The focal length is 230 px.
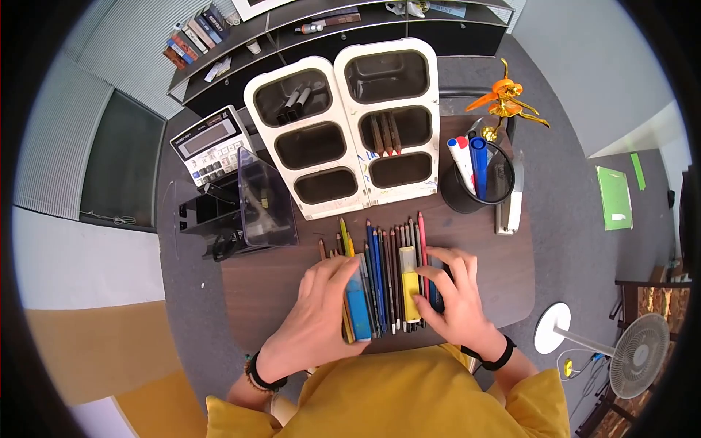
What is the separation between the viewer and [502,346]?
0.271 meters

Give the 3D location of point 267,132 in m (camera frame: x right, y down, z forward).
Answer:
(-0.104, -0.104, 0.235)

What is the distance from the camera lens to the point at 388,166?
12.52 inches

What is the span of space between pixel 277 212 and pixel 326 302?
201 millimetres

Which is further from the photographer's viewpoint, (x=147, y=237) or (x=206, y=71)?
(x=147, y=237)

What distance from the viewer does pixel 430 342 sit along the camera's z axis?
0.324 meters

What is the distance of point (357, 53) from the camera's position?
17.0 cm

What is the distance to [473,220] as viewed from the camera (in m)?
0.341

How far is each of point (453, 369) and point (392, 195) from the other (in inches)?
11.91

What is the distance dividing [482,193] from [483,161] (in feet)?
0.264

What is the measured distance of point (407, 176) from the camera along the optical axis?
1.025ft

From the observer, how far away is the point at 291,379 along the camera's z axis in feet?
1.481

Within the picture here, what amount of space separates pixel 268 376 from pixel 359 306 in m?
0.167

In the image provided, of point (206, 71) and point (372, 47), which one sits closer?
point (372, 47)

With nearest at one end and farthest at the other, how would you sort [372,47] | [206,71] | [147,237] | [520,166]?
[372,47] → [520,166] → [206,71] → [147,237]

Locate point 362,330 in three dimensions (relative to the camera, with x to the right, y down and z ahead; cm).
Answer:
(1.0, 15.5, 29.5)

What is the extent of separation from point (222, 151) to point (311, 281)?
27.0 centimetres

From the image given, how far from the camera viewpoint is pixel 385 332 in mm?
330

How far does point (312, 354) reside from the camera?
9.59 inches

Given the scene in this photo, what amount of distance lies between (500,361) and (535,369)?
4.69 inches

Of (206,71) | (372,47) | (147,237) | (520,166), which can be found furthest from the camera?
(147,237)

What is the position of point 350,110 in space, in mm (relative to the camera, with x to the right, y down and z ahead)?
(-6, -120, 222)

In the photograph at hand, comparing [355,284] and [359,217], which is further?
[359,217]
